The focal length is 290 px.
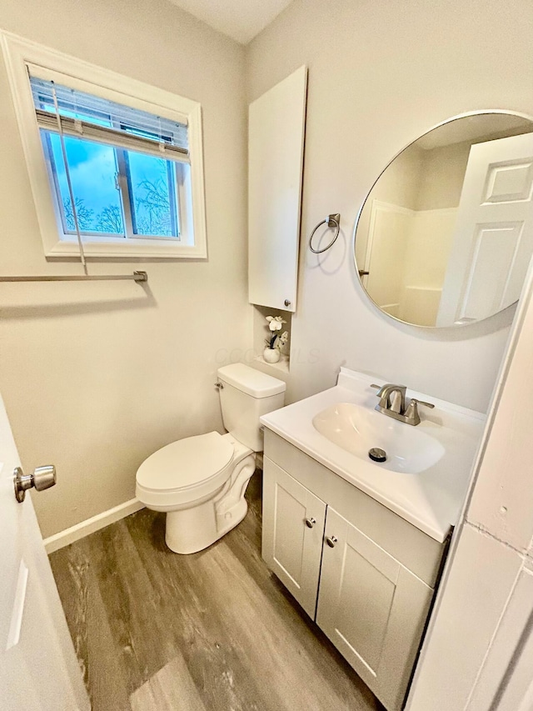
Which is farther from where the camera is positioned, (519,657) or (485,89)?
(485,89)

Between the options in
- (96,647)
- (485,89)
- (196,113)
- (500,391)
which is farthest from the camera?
(196,113)

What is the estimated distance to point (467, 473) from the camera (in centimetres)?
84

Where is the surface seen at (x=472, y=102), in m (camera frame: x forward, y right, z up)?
(0.86, 0.60, 0.74)

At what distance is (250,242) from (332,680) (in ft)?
6.40

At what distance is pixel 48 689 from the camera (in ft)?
1.94

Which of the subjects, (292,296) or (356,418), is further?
(292,296)

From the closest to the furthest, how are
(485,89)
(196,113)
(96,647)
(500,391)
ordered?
(500,391), (485,89), (96,647), (196,113)

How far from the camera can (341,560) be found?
0.93m

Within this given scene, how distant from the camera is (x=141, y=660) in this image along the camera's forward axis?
1.07 m

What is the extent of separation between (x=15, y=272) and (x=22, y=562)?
105 cm

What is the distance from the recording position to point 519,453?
1.52 feet

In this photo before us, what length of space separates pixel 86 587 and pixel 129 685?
0.47m

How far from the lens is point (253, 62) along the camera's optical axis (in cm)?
147

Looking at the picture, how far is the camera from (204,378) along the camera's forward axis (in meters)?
1.79

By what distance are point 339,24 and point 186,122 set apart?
0.73 m

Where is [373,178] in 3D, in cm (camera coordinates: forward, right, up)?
(112, 41, 67)

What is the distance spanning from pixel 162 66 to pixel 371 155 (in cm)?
101

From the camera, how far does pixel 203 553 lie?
1.47m

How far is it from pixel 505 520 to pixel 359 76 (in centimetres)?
143

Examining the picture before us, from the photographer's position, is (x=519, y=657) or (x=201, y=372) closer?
(x=519, y=657)

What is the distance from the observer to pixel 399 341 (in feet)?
3.76

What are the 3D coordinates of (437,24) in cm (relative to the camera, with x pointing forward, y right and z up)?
(87, 51, 99)
